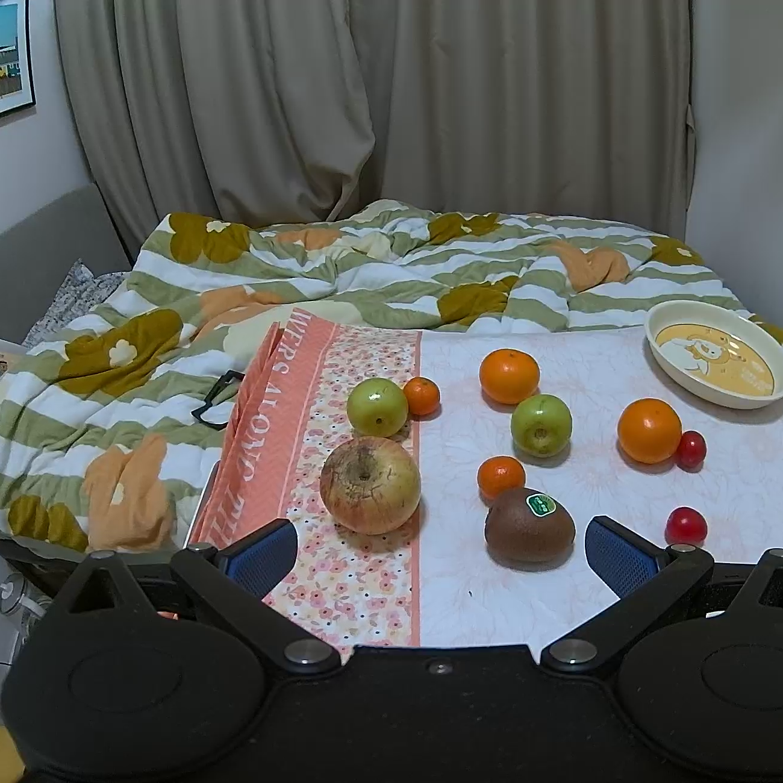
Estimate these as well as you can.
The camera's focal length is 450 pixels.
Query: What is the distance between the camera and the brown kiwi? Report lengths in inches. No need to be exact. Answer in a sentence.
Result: The brown kiwi appears at a camera distance of 12 inches.
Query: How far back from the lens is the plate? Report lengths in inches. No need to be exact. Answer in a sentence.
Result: Along the camera's viewing axis, the plate is 19 inches out.
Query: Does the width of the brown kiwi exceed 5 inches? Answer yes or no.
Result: no
